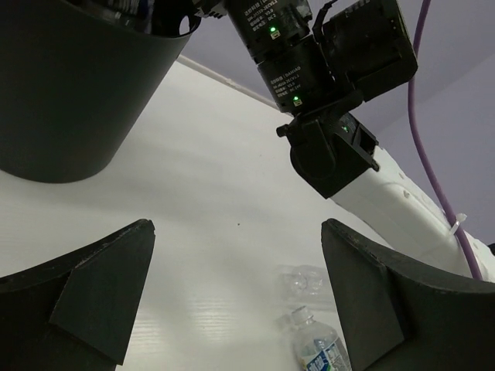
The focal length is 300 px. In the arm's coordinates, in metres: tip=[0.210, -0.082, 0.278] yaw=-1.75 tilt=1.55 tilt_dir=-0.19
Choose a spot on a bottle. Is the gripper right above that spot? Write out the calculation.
Bottle: pixel (320, 351)
Where the gripper would land: (95, 331)
Offset right in the image ≈ 0.293 m
Offset up in the image ≈ 0.002 m
Image right, in the arm's axes = (cos(yaw), sin(yaw)) = (cos(-1.75), sin(-1.75)) = (-0.178, -0.984)
Image up, in the arm's axes = (-sin(yaw), cos(yaw)) = (0.984, -0.178)
Move = offset right · image right + offset up · image up = 0.293 · (-0.178, -0.984) + 0.002 · (0.984, -0.178) = (-0.050, -0.289) m
New position = tip + move = (0.210, -0.082) + (-0.050, -0.289) = (0.160, -0.371) m
Distance to move = √((-0.050)² + (-0.289)²) = 0.293 m
Lined up (within 0.02 m)? 0.293 ≥ 0.02, so no
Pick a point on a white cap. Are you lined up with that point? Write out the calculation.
White cap: pixel (302, 314)
Where the gripper would land: (95, 331)
Offset right in the image ≈ 0.276 m
Offset up in the image ≈ 0.053 m
Image right, in the arm's axes = (cos(yaw), sin(yaw)) = (cos(-1.75), sin(-1.75)) = (-0.178, -0.984)
Image up, in the arm's axes = (-sin(yaw), cos(yaw)) = (0.984, -0.178)
Move = offset right · image right + offset up · image up = 0.276 · (-0.178, -0.984) + 0.053 · (0.984, -0.178) = (0.003, -0.281) m
New position = tip + move = (0.210, -0.082) + (0.003, -0.281) = (0.213, -0.363) m
Distance to move = √(0.003² + (-0.281)²) = 0.281 m
Lined up (within 0.02 m)? 0.281 ≥ 0.02, so no
